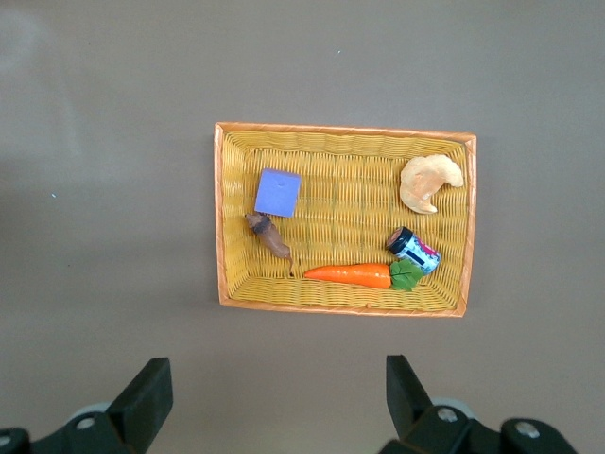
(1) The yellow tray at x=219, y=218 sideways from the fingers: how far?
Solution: For the yellow tray at x=219, y=218: 4.5 inches left.
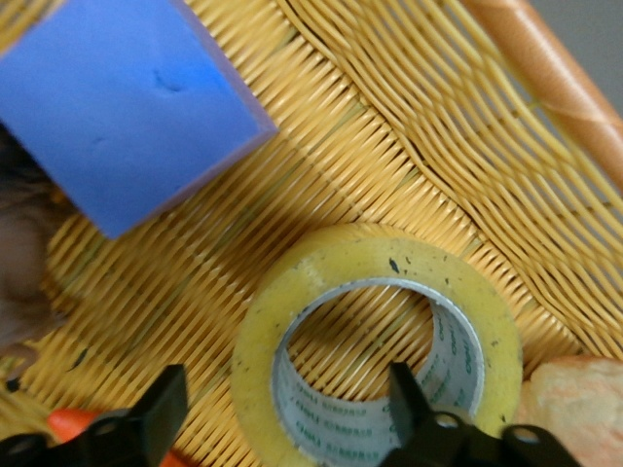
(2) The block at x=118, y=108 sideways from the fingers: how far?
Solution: For the block at x=118, y=108: 1.9 inches left.
